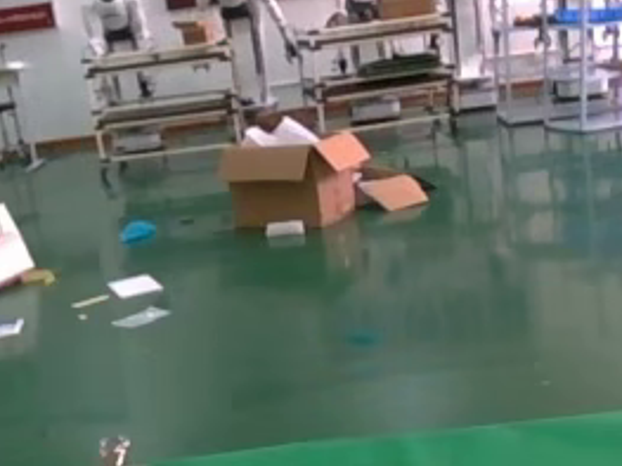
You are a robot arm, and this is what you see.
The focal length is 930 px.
Let me know the depth of the point at (398, 105). Use feet.
=> 22.7
Roughly how far is the point at (502, 408) from the point at (590, 145) in the actual scene? Use feet.
=> 11.9
Guess how far the point at (318, 202) is from the lens. Use feet.
=> 14.0
When you look at this photo, can you tell me which of the two, the point at (176, 296) or the point at (502, 408), is positioned farther away from the camera that took it?
=> point at (176, 296)
